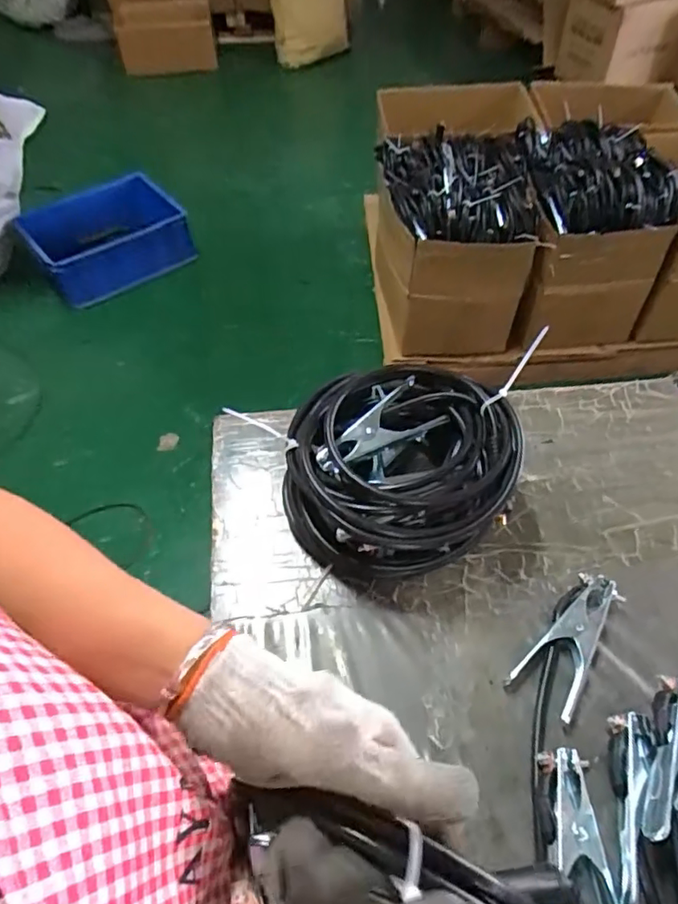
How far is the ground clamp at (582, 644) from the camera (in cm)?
51.0
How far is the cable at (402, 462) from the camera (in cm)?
56.0
